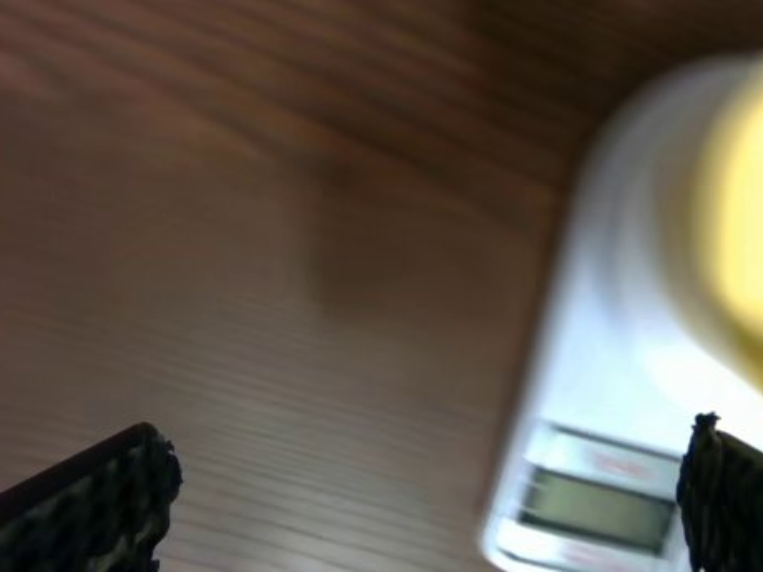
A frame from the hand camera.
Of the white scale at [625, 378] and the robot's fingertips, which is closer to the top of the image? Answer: The white scale at [625, 378] is closer to the top edge than the robot's fingertips.
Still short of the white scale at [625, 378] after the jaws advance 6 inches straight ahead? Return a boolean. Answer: False
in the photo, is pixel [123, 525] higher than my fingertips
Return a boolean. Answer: False.
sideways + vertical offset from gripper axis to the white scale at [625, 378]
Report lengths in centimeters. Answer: The gripper should go 7.4 centimeters to the right and 5.3 centimeters down.
